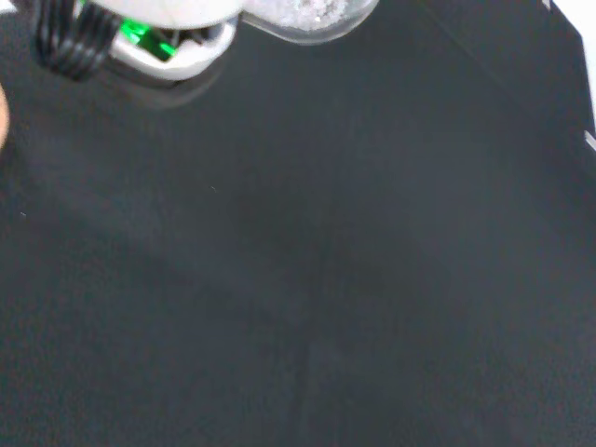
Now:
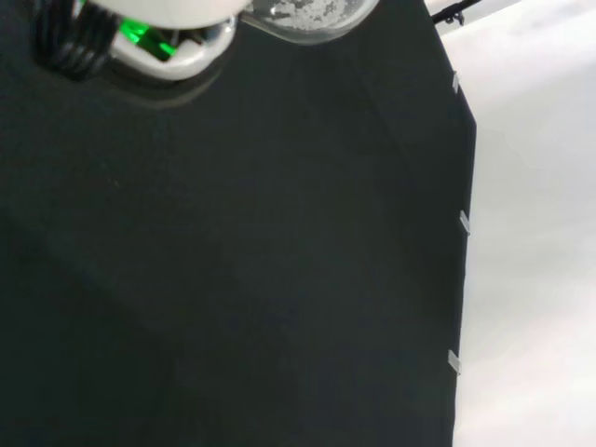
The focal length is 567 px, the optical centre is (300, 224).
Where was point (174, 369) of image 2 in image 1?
[308, 350]
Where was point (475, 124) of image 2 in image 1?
[578, 34]
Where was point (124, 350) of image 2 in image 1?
[256, 340]
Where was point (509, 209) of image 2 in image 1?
out of view
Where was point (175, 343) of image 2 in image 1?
[303, 325]
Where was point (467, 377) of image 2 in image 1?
out of view
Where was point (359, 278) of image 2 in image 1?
[482, 228]
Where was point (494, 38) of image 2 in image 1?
out of view
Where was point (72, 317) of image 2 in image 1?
[201, 318]
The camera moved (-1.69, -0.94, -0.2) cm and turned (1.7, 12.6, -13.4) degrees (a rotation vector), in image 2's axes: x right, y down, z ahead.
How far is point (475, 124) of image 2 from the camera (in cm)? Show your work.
In image 1: (578, 34)
Lens distortion: small
Without the rotation = (578, 34) rotated by (-1.7, -12.6, 13.4) degrees = (466, 117)
Parallax in x = 466 - 475 = -9 px, too small to triangulate
Depth by eye ≈ 109.9 cm
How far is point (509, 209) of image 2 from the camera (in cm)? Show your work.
In image 1: out of view, so can't triangulate
Depth by eye ≈ 94.0 cm
